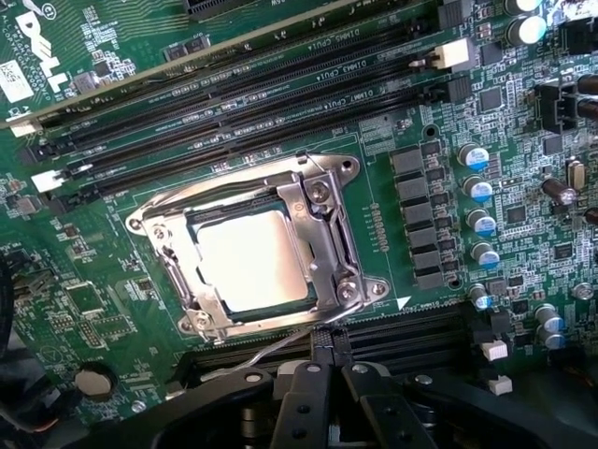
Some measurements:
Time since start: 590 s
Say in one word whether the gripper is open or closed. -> Closed
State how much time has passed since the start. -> 590 seconds have passed since the start.
The spot at column 347, row 120 and the cpu seen at column 250, row 259: which is further from the camera? Return JSON. -> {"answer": "cpu seen at column 250, row 259"}
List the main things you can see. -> Green circuit board, processor in a metal bracket, memory slots, capacitors, black gripper
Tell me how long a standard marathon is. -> A standard marathon is about 42.2 kilometres long.
Can you tell if the spot at column 16, row 129 is closer to the camera than the green motherboard seen at column 523, row 282? Return JSON. -> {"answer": true}
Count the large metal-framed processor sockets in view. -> Just one
